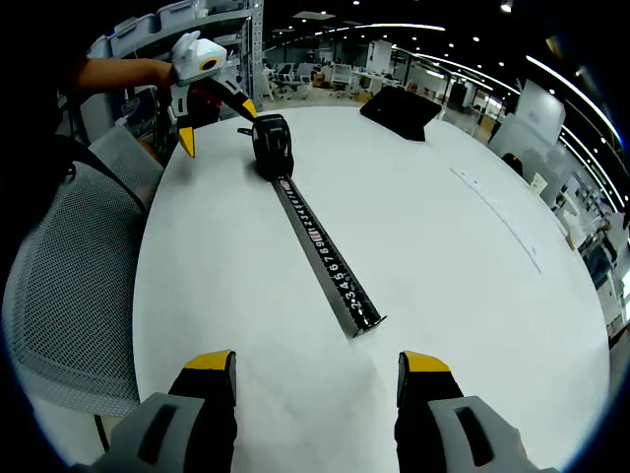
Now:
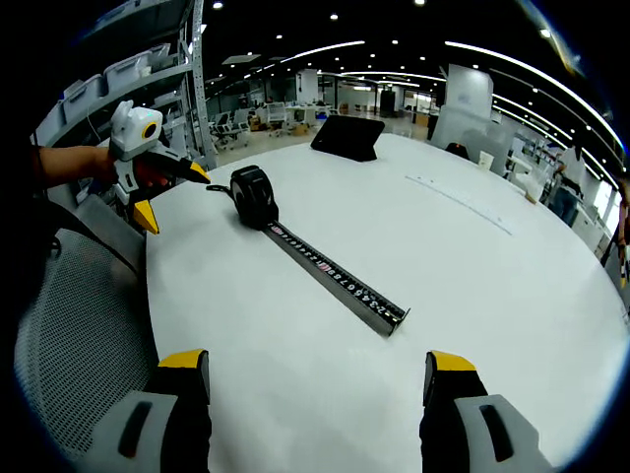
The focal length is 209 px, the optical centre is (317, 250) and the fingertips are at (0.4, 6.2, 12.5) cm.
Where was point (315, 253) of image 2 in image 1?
[312, 219]
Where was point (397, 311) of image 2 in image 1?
[372, 313]
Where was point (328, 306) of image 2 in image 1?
[305, 282]
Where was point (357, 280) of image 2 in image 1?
[343, 261]
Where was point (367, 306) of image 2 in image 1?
[341, 296]
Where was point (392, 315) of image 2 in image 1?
[364, 316]
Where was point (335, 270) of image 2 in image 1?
[324, 243]
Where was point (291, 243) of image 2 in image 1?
[293, 202]
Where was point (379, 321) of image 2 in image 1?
[348, 317]
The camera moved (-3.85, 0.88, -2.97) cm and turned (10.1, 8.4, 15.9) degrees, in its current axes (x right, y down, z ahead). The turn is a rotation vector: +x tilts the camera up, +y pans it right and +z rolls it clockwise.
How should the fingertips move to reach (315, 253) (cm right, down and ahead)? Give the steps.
Same point in image 1: (312, 219)
Lens distortion: small
With the camera's turn undone = (312, 219) rotated by (-10.1, -8.4, -15.9) degrees = (278, 262)
Parallax in x = 278 - 315 = -37 px
Pixels from centre = 278 - 317 = -39 px
Depth = (focal length * move right - pixels from centre * move ahead) / parallax = (209 * (-3.85) - (-39) * (-2.97)) / (-37) = (-804.65 - 115.83) / (-37) = -920.48 / (-37) = 24.9 cm
Right of the camera = (x - centre x) * depth / focal length = (315 - 317) * 24.9 / 209 = -0.2 cm
Down from the camera = (y - centre y) * depth / focal length = (253 - 250) * 24.9 / 209 = 0.4 cm
Offset = (right, down, depth) - fingertips = (-0.2, 0.4, 24.9) - (0.4, 6.2, 12.5) = (-0.6, -5.8, 12.4) cm
If I closed now, would that point be between the fingertips? no
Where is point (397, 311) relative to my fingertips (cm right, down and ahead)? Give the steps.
Same point in image 1: (372, 313)
Lens distortion: too large to triangulate
Depth ~ 18.3 cm
Right of the camera ~ 7.6 cm
Down from the camera ~ 5.8 cm
Offset = (right, down, depth) - fingertips = (7.6, 5.8, 18.3) - (0.4, 6.2, 12.5) = (7.2, -0.4, 5.8) cm
If I closed now, would that point be between the fingertips? no
